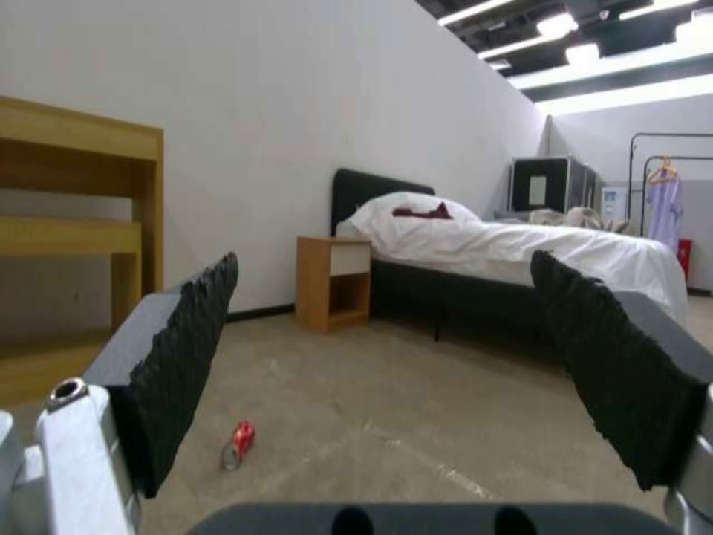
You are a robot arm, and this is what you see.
Find the real distance, not the image one, between the spot at pixel (499,252) and the can at pixel (240,443).
A. 0.87 metres
B. 0.29 metres
C. 1.50 metres
D. 0.50 metres
C
Find the real distance, not the image one, between the spot at pixel (178,158) and the spot at pixel (517,62).
A. 3.97 metres
B. 7.83 metres
C. 15.44 metres
B
Find the real distance, not the image one, between the spot at pixel (202,243) and the spot at pixel (622,59).
A. 7.47 metres
B. 14.88 metres
A
Find the real distance, not the image one, between the spot at pixel (95,276) and the spot at pixel (131,137).
A. 0.65 metres
B. 0.37 metres
A
What is the distance between the camera and the spot at pixel (202,243)?
A. 2.18 metres
B. 1.43 metres
A
depth from camera for the spot at pixel (499,252)
A. 1.16 metres
B. 1.95 metres
C. 0.68 metres
B
Which is further off, the can at pixel (240,443) or the spot at pixel (95,276)?
A. the spot at pixel (95,276)
B. the can at pixel (240,443)
A
